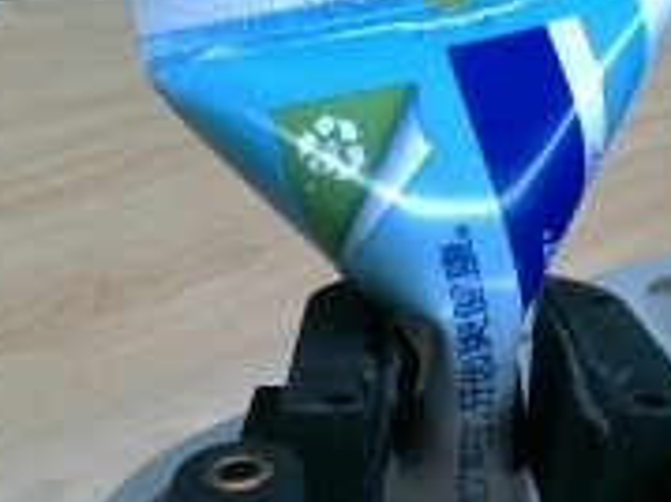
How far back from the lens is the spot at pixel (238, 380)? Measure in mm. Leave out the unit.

268

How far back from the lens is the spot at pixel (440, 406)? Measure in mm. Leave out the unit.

85

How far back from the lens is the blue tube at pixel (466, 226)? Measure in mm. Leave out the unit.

81

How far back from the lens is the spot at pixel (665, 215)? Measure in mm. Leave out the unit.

346

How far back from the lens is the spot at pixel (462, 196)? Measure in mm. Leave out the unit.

81

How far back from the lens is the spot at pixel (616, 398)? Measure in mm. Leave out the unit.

74

